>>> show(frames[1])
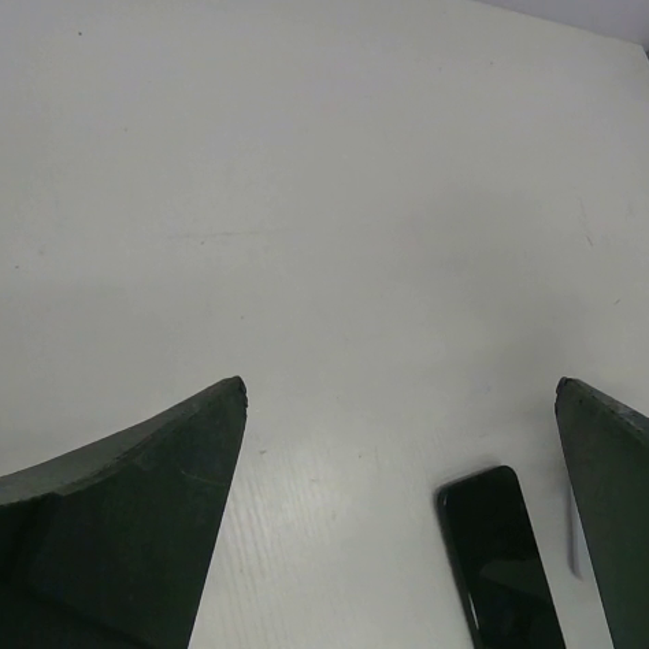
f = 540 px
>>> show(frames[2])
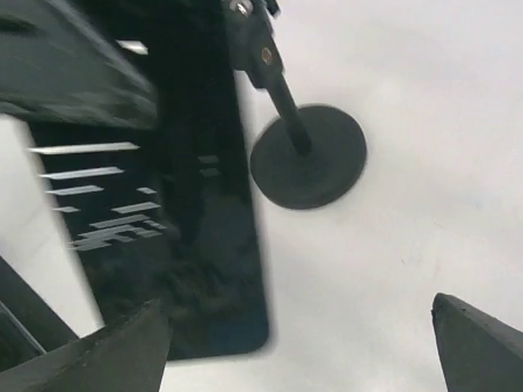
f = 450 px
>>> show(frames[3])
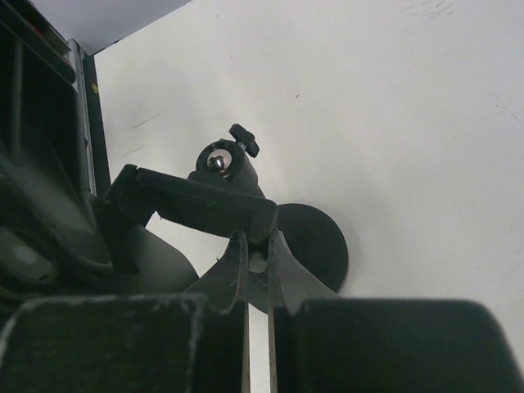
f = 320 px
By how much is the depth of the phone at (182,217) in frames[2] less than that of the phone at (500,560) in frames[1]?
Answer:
21.4 centimeters.
